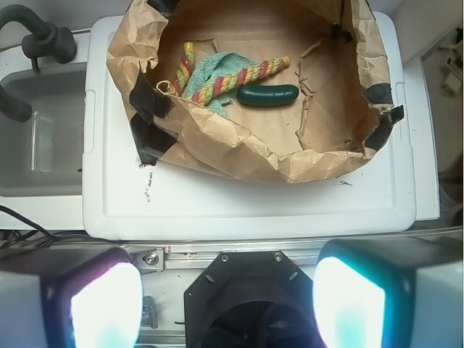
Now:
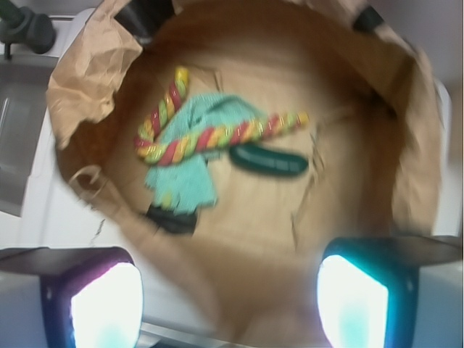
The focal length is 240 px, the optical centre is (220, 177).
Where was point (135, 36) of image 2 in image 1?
[162, 13]
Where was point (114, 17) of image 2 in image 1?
[147, 2]
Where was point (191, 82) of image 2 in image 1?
[196, 53]
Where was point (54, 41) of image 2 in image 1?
[76, 51]
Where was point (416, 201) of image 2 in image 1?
[372, 70]
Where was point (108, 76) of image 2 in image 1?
[149, 41]
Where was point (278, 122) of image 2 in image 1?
[268, 66]
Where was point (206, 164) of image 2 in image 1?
[222, 107]
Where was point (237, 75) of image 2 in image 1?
[229, 40]
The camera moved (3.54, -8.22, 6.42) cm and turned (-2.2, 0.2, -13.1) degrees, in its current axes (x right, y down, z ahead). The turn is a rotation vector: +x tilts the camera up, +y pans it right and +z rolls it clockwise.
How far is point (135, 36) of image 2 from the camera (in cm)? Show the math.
Same point in image 1: (162, 13)
Lens distortion: too large to triangulate
Depth ≈ 14.6 cm
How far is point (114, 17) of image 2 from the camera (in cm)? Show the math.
Same point in image 1: (147, 2)
Lens distortion: too large to triangulate
Depth ≈ 13.8 cm
